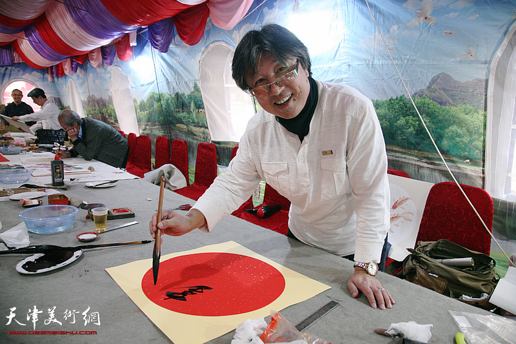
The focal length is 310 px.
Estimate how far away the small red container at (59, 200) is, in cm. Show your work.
Edge pixels: (47, 199), (68, 199)
Physical size: about 11.8 cm
Size in the image = 68 - 47 = 21 px
Depth = focal length * physical size / size in the image = 310 * 11.8 / 21 = 174.2 cm
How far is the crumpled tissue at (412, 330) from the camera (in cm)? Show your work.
Edge pixels: (387, 328), (431, 335)
Physical size: about 10.0 cm
Size in the image = sqrt((431 - 387)^2 + (335 - 328)^2) = 45 px
Depth = focal length * physical size / size in the image = 310 * 10.0 / 45 = 68.9 cm
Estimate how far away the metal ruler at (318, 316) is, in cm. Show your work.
Edge pixels: (297, 329), (336, 301)
Physical size: about 12.2 cm
Size in the image = sqrt((336 - 297)^2 + (329 - 301)^2) = 48 px
Depth = focal length * physical size / size in the image = 310 * 12.2 / 48 = 78.8 cm
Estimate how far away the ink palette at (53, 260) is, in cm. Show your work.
Edge pixels: (16, 265), (80, 256)
Physical size: about 22.3 cm
Size in the image = sqrt((80 - 16)^2 + (265 - 256)^2) = 65 px
Depth = focal length * physical size / size in the image = 310 * 22.3 / 65 = 106.4 cm
